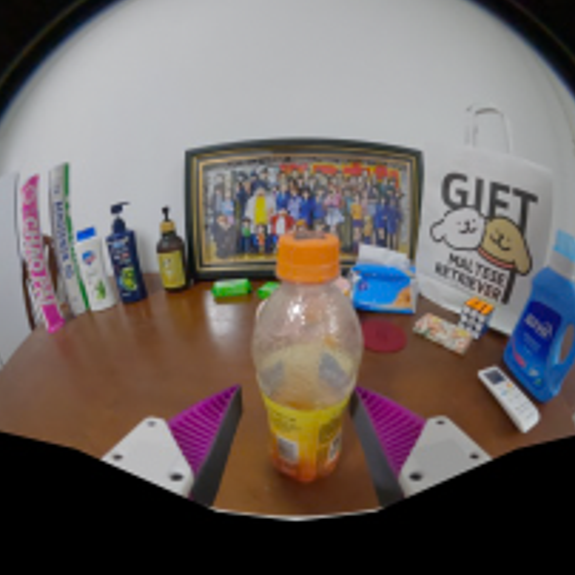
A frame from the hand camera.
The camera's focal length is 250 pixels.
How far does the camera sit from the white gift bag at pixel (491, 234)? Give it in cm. 34.2 cm
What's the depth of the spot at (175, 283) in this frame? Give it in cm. 55.8 cm
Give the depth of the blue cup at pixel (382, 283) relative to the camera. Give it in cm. 46.5 cm
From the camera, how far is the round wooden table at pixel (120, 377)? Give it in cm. 30.1 cm
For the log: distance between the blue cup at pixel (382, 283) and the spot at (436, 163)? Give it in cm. 29.0 cm
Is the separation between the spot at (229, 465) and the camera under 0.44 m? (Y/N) Y
